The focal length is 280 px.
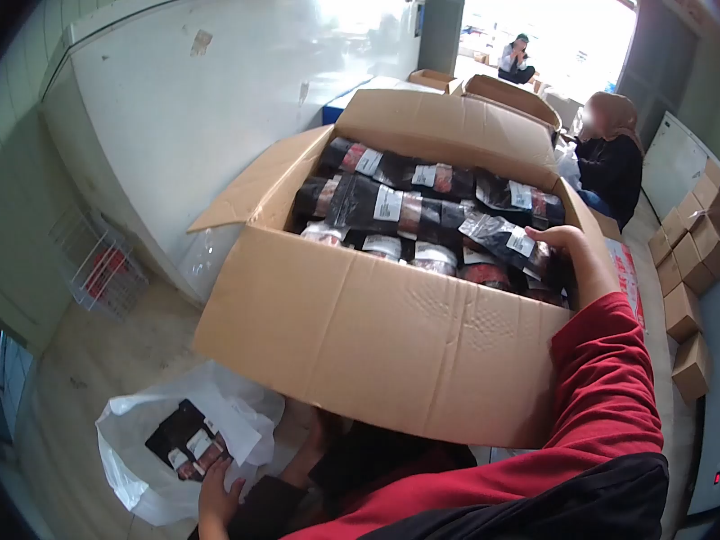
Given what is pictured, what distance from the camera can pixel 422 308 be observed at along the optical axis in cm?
34.0

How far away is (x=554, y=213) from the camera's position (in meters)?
0.519

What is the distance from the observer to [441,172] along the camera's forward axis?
1.959 ft

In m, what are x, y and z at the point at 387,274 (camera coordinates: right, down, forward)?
(0.037, 0.005, 0.362)

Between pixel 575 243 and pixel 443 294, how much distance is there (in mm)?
243

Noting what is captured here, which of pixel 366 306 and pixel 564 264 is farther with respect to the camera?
pixel 564 264

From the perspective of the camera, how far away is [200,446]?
50.1 cm

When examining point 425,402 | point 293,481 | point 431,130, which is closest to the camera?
point 425,402

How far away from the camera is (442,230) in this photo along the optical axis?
52.9 centimetres

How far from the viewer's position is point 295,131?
2.603 ft

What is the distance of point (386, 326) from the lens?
33.0 cm

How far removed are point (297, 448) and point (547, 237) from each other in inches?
27.46

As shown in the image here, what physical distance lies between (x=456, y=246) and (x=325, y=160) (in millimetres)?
363

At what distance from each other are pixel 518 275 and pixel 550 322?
167mm

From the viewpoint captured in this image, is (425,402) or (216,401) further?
(216,401)

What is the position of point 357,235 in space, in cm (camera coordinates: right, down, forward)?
(-0.4, -6.7, 53.7)

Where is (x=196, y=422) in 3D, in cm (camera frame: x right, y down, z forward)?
(-42.1, 38.7, 53.7)

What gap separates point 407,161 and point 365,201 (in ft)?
0.669

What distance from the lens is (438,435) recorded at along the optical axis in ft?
0.893

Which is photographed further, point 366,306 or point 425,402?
point 366,306

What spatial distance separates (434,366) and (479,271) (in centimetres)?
23.6

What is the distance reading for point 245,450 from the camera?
0.291 meters

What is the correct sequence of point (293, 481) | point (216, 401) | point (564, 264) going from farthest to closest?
point (293, 481) → point (564, 264) → point (216, 401)
